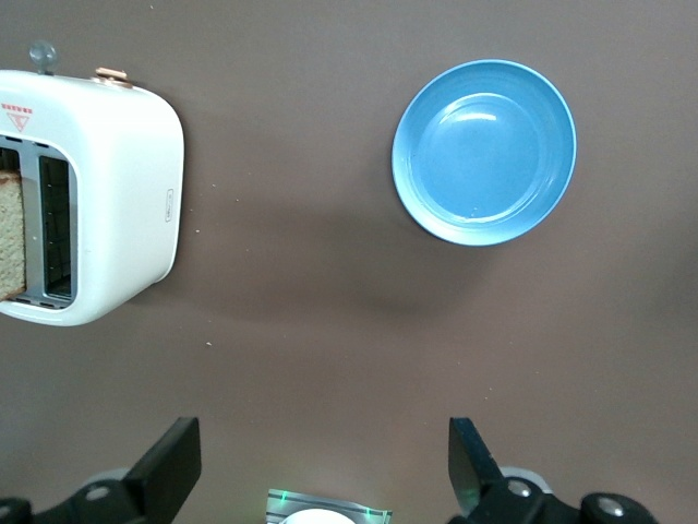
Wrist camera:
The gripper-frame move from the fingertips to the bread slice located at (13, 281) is 0.293 m left, 0.031 m up and 0.212 m forward.
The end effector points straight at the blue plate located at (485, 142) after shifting 0.160 m right and 0.174 m up.
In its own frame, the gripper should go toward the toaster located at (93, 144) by 0.203 m left and 0.146 m up.
